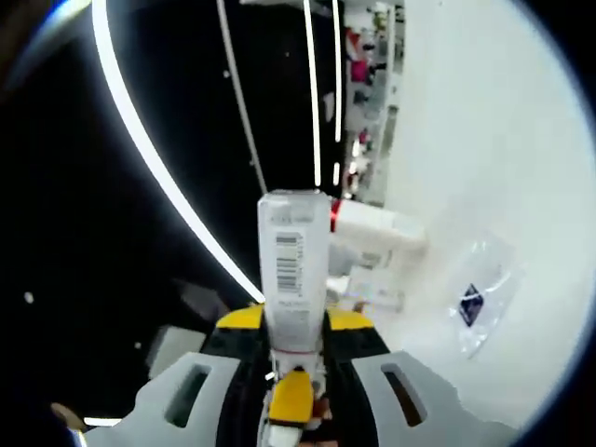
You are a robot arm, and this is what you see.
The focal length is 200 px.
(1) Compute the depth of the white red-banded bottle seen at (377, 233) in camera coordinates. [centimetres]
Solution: Around 21.7 cm.
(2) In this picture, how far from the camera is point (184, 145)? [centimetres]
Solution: Estimated at 196.7 cm.
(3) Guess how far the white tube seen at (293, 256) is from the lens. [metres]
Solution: It's about 0.077 m away.
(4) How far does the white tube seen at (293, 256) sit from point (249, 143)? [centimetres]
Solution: Approximately 293.3 cm.
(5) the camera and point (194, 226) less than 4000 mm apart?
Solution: yes
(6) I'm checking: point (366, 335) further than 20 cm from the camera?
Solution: no
